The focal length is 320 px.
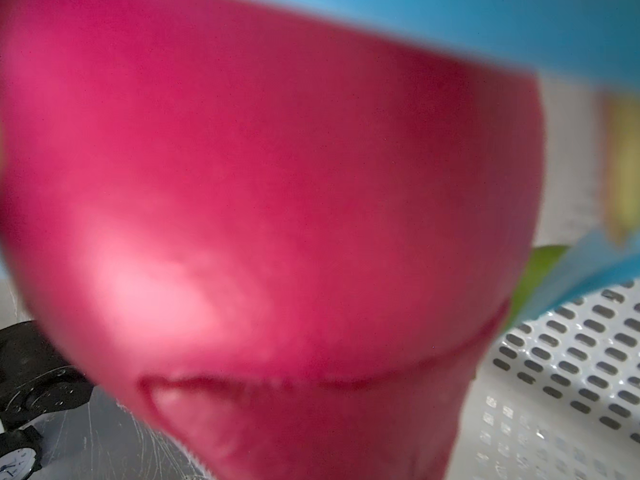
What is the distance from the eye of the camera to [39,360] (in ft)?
1.052

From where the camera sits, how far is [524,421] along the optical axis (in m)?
0.203

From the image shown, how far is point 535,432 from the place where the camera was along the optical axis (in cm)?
20.0

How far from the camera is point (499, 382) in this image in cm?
21.7

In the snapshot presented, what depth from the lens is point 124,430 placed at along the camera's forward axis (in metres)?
0.453

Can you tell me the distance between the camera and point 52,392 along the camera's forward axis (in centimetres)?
32.0

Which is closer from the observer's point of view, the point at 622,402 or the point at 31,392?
the point at 622,402

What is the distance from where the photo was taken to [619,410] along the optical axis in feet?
0.620

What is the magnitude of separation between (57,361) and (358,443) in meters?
0.390

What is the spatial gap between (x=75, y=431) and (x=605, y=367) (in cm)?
69.9

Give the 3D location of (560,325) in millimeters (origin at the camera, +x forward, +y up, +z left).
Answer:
(199, -51, -153)

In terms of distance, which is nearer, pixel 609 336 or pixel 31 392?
pixel 609 336

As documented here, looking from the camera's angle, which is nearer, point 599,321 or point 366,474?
point 366,474

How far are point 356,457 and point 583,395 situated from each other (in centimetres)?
21.9

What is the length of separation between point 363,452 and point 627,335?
214 millimetres

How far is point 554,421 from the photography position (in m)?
0.205

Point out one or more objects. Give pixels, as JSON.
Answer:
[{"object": "dragon fruit", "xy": [272, 219]}]

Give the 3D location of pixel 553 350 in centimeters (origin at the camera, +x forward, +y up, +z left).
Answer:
(20.2, -6.7, -15.1)
